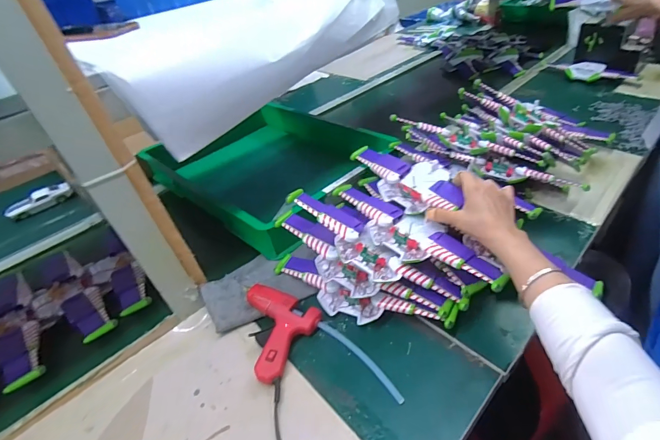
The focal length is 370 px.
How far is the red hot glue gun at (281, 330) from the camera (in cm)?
51.7
